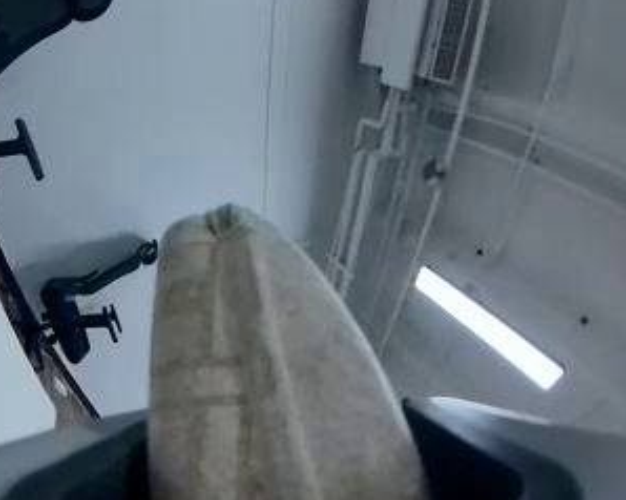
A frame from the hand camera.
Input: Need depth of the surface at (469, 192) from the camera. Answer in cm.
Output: 262.7 centimetres, roughly.
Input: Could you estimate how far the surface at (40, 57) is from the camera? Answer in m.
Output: The surface at (40, 57) sits about 1.200 metres away.
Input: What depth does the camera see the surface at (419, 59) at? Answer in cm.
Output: Maybe 193.6 centimetres.
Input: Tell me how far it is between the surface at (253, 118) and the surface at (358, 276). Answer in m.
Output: approx 1.992 metres
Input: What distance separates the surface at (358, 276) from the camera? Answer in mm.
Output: I'd estimate 3433 millimetres.
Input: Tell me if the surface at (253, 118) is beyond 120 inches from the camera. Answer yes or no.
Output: no
